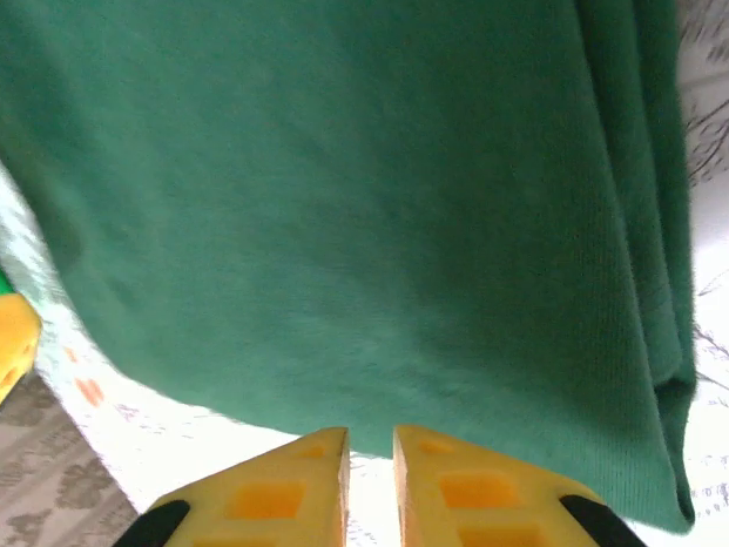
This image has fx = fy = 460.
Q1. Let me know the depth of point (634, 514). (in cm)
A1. 11 cm

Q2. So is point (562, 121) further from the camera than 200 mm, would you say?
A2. Nope

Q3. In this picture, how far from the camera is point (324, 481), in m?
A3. 0.07 m

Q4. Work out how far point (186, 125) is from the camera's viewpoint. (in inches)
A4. 6 in

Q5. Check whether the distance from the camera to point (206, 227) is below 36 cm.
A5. Yep

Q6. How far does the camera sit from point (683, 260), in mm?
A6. 89 mm

